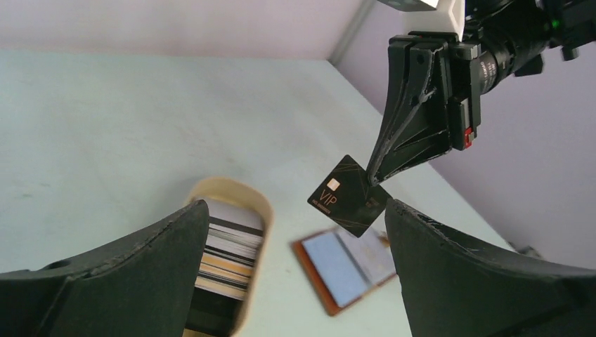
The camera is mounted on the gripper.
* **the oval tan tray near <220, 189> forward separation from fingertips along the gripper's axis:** 14.7 cm
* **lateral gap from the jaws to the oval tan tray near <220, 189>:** 10.0 cm to the left
